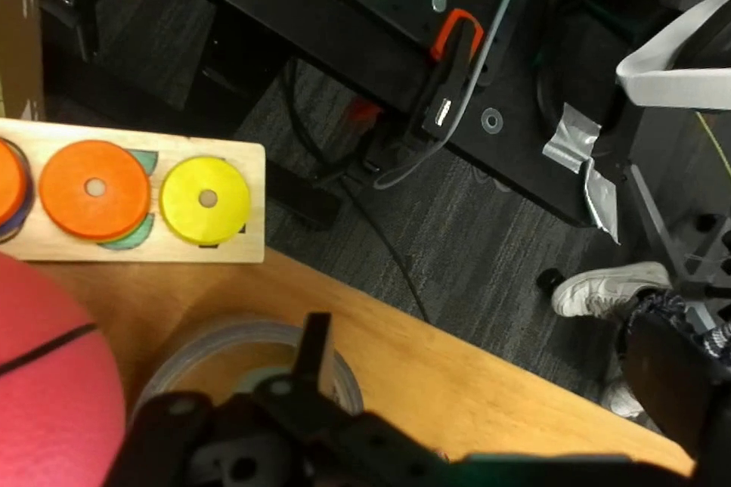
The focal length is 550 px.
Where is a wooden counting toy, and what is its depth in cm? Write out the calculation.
Pixel: (51, 190)
Edges: (70, 260), (83, 127)
Size in the image = √((83 - 70)² + (260 - 127)²) = 134 px
Physical size ≈ 5.3 cm
Depth = focal length × physical size / size in the image = 550 × 5.3 / 134 = 21.8 cm
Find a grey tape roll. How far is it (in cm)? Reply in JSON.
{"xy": [226, 334], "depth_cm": 20.7}
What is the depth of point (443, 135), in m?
0.35
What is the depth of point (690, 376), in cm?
12.9
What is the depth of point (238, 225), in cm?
23.6
